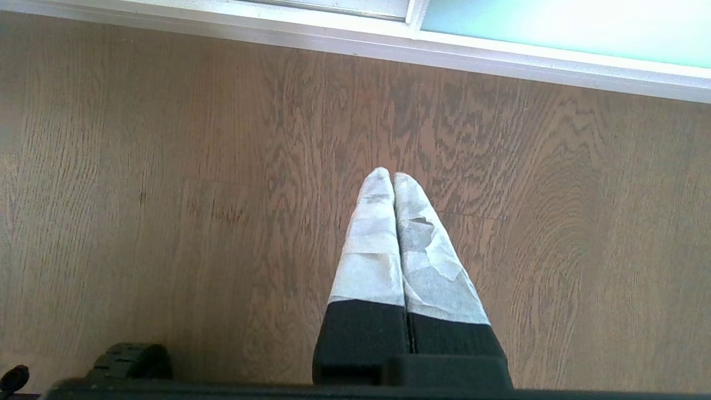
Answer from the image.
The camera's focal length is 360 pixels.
Prompt: Not the pixel distance, the real one: how far is the wooden floor at pixel <166, 194> from the point at <505, 206>? Give it in mm. Answer in JSON.
Response: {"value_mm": 535}

Prompt: how far apart the point at <558, 249> and the sliding wardrobe door at pixel <555, 21>
Give it in mm. Answer in JSON.
Response: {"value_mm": 338}

Prompt: Of the sliding wardrobe door at pixel <555, 21> and the wooden floor at pixel <166, 194>, which is a longer way from the camera? Answer in JSON.
Response: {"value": "wooden floor"}

Prompt: Give me the depth of the point at <102, 337>. Give it in mm. Answer in JSON.
Response: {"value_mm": 574}

Prompt: Compute the depth of the point at <550, 138> in camera coordinates. Give it in mm. Answer in JSON.
Response: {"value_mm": 550}

